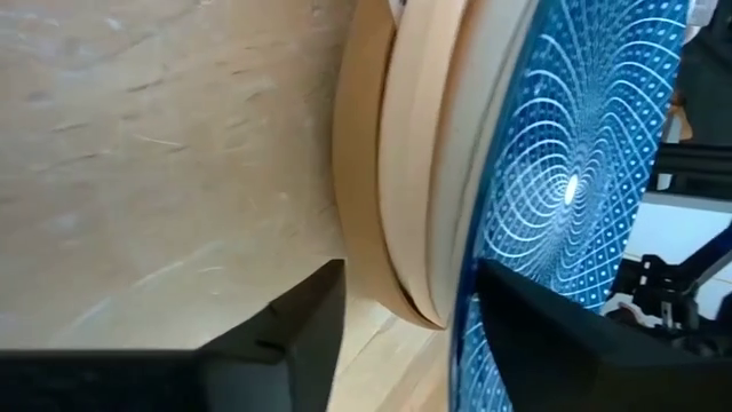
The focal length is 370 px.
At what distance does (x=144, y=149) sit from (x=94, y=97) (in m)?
0.013

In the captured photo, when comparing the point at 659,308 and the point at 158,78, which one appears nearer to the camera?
the point at 158,78

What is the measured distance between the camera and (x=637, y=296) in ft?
2.249

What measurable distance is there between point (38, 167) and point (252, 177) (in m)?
0.044

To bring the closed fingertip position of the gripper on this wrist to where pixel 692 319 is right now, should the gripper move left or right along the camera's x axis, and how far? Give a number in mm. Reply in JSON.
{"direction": "right", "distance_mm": 548}

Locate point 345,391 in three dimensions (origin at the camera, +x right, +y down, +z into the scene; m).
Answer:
(-0.010, 0.079, 0.160)

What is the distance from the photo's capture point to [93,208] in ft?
0.238

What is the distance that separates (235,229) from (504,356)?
74 millimetres

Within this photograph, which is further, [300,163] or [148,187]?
[300,163]

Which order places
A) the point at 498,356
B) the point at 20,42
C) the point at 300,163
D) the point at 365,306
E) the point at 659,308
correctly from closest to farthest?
the point at 20,42
the point at 498,356
the point at 300,163
the point at 365,306
the point at 659,308

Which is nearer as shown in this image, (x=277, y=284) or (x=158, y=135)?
(x=158, y=135)

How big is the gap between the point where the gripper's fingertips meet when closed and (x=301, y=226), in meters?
0.035

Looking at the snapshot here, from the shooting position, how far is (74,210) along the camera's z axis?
0.230 feet

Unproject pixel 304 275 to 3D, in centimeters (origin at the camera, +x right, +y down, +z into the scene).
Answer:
(-2.1, 2.2, 12.3)

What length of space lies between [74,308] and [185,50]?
5.8 cm

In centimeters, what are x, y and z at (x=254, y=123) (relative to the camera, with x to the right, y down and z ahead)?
(-3.0, -2.3, 9.7)

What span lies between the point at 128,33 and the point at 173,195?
1.32 inches

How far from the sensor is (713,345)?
597 mm

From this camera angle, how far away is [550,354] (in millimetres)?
67

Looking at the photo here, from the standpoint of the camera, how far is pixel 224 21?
86 mm

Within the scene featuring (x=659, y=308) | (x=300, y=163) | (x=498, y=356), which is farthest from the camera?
(x=659, y=308)

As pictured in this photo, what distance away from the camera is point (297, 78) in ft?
0.345

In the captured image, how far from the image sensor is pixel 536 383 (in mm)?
71

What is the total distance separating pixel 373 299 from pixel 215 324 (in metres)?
0.080

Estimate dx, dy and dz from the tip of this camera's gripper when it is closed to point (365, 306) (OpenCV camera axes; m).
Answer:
(-0.012, 0.023, 0.051)

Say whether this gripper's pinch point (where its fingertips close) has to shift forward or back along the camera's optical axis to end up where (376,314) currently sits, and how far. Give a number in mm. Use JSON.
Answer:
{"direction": "forward", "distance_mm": 60}

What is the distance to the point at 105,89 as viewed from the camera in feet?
0.231
